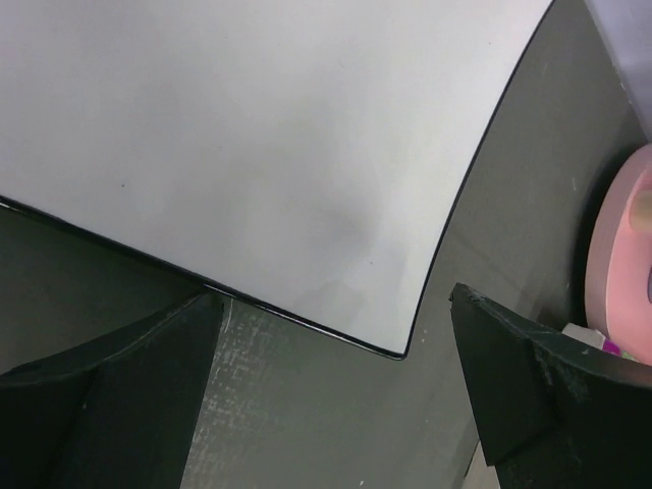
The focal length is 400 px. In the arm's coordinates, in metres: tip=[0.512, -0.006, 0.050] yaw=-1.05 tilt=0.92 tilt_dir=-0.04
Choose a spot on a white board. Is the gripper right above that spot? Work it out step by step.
White board: pixel (277, 148)
Going straight down, the gripper lands at: (313, 288)
Gap right in the image ≈ -0.015 m
Gap up in the image ≈ 0.055 m
Image right, in the arm's axes = (cos(yaw), sin(yaw)) = (cos(-1.05), sin(-1.05)) = (0.498, -0.867)
Image up, in the arm's axes = (-sin(yaw), cos(yaw)) = (0.867, 0.498)
Move = gap right * image right + gap up * image up = -0.015 * (0.498, -0.867) + 0.055 * (0.867, 0.498) = (0.040, 0.040) m
New position = tip + move = (0.512, -0.006) + (0.040, 0.040) = (0.552, 0.034) m
Length of the move = sqrt(0.040^2 + 0.040^2) = 0.057 m
Lined up (within 0.02 m)? 0.057 >= 0.02, so no
